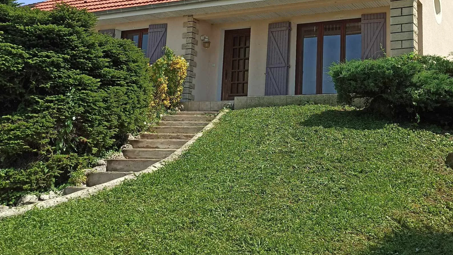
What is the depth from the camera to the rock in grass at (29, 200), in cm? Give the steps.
Edges: (17, 200), (38, 198)
Actual span across the view: about 33.9 cm
Span in the image = sqrt((38 - 17)^2 + (200 - 198)^2) = 21 px
Focal length: about 510 px
Depth = focal length * actual span / span in the image = 510 * 33.9 / 21 = 823.3 cm
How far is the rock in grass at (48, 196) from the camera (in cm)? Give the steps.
Edges: (38, 199), (57, 195)
Actual span across the view: about 31.5 cm
Span in the image = sqrt((57 - 38)^2 + (199 - 195)^2) = 19 px
Depth = focal length * actual span / span in the image = 510 * 31.5 / 19 = 845.5 cm
